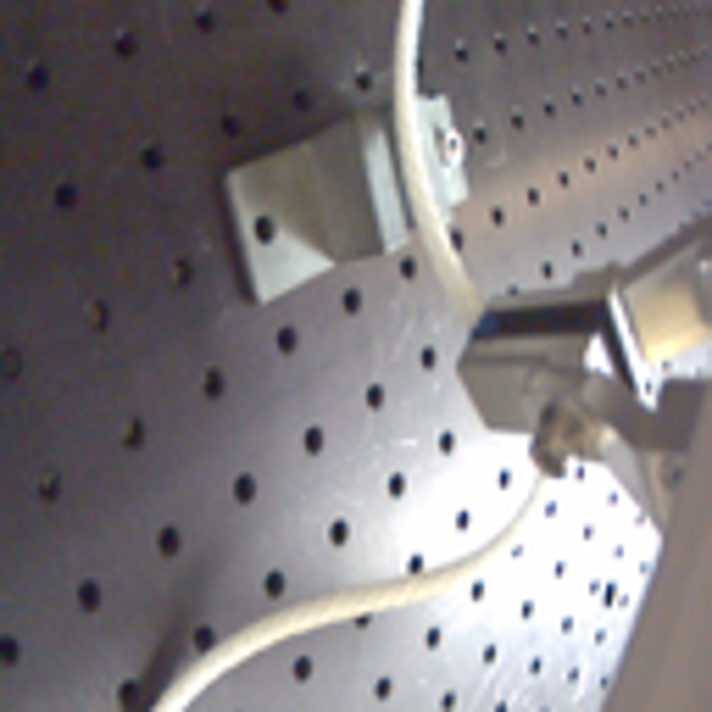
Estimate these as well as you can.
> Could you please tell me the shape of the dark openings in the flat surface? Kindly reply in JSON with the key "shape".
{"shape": "round"}
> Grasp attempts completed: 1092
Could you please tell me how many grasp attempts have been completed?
1092 grasp attempts have been completed.
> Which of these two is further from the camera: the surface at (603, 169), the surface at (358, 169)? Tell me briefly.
Looks like the surface at (603, 169).
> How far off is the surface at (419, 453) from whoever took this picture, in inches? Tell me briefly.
Estimated at 7.9 inches.
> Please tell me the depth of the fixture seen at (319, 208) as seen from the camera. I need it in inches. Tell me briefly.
Maybe 6.7 inches.
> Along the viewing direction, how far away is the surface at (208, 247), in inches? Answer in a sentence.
It's 6.1 inches away.
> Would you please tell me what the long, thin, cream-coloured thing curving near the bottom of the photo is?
A cable or cord
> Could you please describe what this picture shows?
The picture shows a slightly blurry view of a grey surface dotted with rows of holes, with metal brackets and pale cord on it and a bright patch of light at the lower right.
